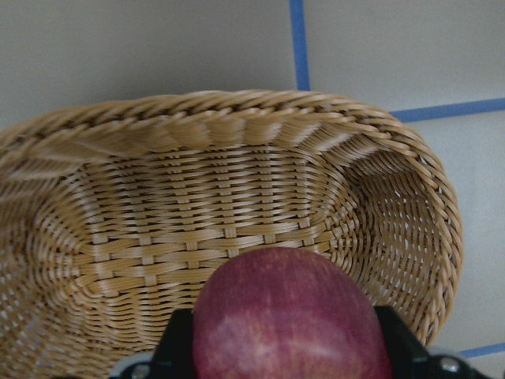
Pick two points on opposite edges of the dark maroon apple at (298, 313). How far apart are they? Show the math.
Real span ≈ 6.7 cm
Endpoints: (194, 313), (374, 313)
Span in pixels = 374 - 194 = 180 px
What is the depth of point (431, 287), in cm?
24.8
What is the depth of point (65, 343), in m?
0.28
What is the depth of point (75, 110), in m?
0.19
